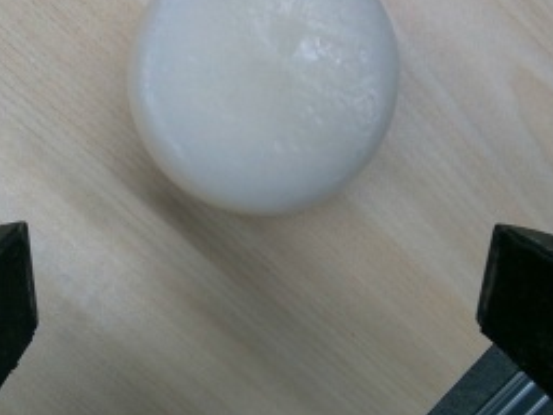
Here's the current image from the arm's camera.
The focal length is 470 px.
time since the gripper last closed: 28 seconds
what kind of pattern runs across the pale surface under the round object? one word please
grain
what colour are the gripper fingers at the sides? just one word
black
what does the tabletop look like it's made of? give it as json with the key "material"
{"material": "wood"}
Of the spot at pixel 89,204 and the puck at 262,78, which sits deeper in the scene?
spot at pixel 89,204
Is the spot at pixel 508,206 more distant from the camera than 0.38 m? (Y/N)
N
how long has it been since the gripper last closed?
it's been 28 seconds since the gripper last closed.
